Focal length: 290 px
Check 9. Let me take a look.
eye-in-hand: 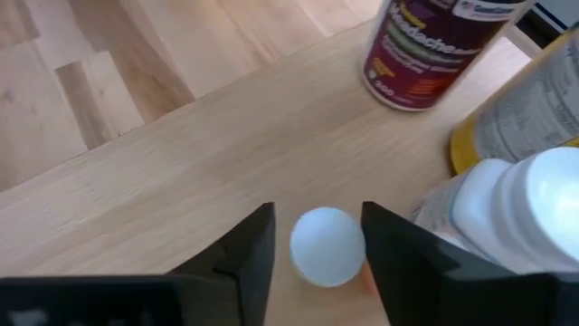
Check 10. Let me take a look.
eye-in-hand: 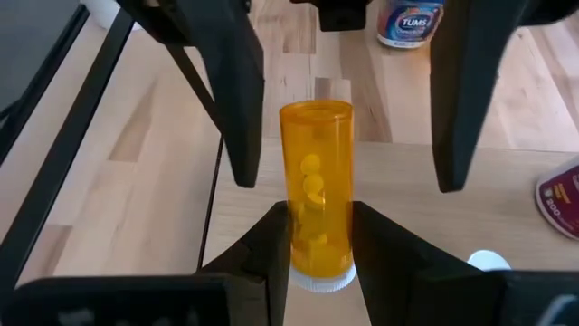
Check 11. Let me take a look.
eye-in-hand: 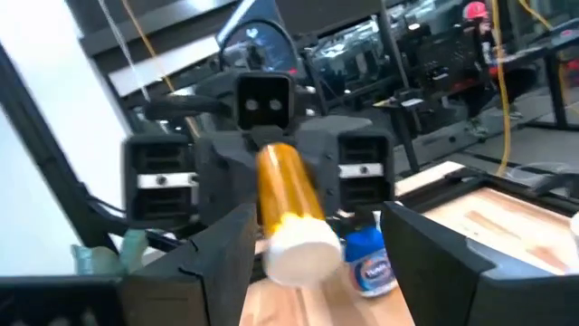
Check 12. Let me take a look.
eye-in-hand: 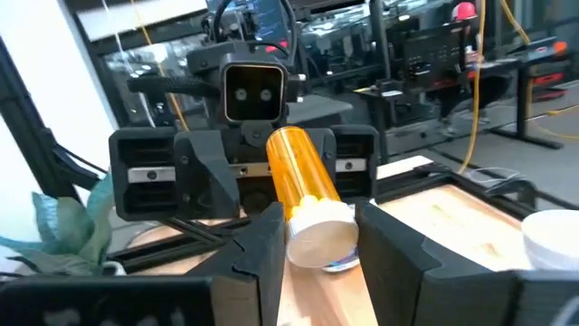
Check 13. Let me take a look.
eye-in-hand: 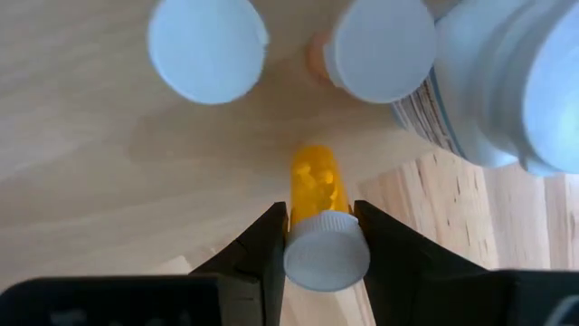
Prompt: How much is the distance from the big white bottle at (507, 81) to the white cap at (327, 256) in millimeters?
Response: 59 millimetres

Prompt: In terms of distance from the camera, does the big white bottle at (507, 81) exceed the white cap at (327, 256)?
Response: no

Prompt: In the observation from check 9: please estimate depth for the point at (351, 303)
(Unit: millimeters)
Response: 143 millimetres

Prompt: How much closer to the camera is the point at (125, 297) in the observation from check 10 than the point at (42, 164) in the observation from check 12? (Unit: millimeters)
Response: 426 millimetres

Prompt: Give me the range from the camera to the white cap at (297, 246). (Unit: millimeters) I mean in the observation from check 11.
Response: 97 millimetres

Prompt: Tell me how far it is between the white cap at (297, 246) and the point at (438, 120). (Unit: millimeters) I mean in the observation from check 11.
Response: 3655 millimetres

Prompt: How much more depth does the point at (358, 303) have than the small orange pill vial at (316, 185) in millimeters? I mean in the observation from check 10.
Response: 108 millimetres

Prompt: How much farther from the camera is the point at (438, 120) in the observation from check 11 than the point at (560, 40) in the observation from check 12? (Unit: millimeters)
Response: 1092 millimetres

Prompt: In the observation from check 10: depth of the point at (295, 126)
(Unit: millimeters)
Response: 88 millimetres

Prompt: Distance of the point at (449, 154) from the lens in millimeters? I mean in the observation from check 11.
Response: 2948 millimetres

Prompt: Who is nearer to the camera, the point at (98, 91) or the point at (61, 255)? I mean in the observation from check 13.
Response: the point at (98, 91)

